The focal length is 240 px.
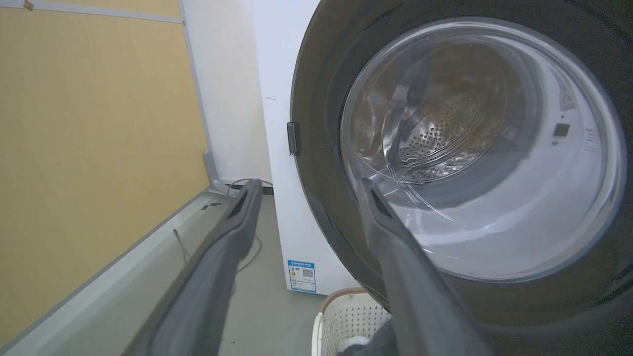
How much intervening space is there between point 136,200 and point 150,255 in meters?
0.212

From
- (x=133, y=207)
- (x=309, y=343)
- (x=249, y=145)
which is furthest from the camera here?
(x=249, y=145)

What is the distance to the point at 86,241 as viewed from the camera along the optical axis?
65.7 cm

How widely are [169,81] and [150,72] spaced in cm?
8.0

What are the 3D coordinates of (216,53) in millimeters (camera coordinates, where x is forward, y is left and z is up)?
(950, 387, 475)

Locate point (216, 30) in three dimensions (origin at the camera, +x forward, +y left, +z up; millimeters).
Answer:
(915, 374, 548)

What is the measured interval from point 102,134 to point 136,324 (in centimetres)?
53.8

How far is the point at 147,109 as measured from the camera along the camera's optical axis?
0.813m

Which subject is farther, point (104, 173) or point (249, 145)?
point (249, 145)

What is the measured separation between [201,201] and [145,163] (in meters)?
0.338

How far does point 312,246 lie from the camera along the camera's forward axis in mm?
565

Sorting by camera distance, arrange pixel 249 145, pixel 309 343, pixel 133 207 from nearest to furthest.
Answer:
pixel 309 343 < pixel 133 207 < pixel 249 145

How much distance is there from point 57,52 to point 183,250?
682 mm

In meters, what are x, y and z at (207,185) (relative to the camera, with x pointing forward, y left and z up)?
(1.124, 0.494, -0.061)

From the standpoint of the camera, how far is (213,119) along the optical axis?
1.075m

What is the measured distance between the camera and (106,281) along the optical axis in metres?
0.716

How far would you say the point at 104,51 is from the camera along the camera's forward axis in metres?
0.669

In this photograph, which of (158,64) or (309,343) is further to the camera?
(158,64)

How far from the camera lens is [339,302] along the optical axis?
1.645 feet

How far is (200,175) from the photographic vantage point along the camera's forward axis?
1077 millimetres

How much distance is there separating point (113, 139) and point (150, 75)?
0.845ft

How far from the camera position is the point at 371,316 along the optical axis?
1.693 feet

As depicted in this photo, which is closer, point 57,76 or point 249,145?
point 57,76
